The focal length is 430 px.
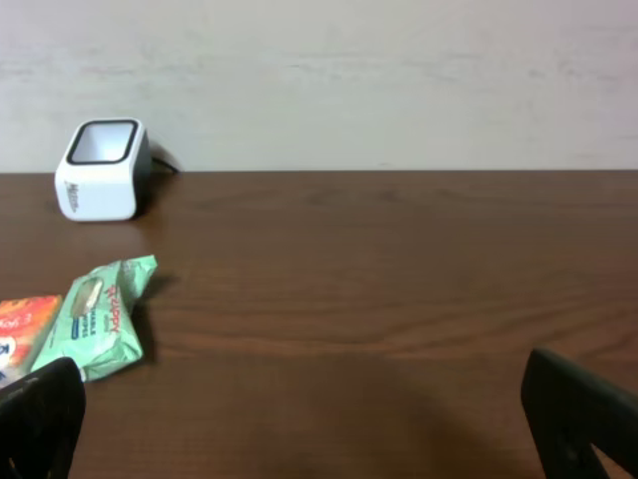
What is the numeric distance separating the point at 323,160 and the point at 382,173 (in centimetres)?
8.2

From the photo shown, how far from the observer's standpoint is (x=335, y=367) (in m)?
0.302

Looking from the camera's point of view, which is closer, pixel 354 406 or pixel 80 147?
pixel 354 406

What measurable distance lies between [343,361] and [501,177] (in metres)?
0.390

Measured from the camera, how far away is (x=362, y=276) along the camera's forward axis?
15.55 inches

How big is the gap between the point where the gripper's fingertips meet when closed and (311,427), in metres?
0.185

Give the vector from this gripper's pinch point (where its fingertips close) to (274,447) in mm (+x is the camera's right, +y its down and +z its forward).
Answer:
(-21, 87, 155)

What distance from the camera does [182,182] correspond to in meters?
0.573

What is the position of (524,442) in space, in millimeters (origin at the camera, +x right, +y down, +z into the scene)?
(118, 117, 255)

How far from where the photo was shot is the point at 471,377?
0.971 ft

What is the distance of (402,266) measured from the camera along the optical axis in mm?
407

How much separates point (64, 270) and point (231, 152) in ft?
0.884

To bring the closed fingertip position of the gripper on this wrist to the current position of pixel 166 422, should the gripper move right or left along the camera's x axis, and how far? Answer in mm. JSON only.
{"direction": "left", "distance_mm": 89}

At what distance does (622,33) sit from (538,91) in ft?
0.340

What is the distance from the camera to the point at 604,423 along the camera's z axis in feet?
0.246

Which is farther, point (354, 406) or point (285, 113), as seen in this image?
point (285, 113)

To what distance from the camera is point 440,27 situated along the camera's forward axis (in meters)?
0.515

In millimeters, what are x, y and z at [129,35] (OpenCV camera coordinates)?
(-231, -249, 509)

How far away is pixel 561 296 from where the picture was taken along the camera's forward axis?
0.369 metres

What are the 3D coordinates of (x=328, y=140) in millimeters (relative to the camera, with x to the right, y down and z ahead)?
(13, -133, 582)

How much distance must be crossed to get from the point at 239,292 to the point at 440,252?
19.7cm

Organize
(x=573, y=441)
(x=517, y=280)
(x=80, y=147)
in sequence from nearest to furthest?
(x=573, y=441) < (x=517, y=280) < (x=80, y=147)

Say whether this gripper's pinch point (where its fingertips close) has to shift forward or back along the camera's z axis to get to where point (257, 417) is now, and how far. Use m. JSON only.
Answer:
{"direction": "forward", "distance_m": 0.173}

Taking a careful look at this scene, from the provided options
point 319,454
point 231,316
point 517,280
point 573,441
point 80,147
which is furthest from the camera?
point 80,147

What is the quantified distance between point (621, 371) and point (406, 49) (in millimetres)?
403

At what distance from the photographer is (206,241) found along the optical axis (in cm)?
44.6

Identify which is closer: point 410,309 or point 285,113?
point 410,309
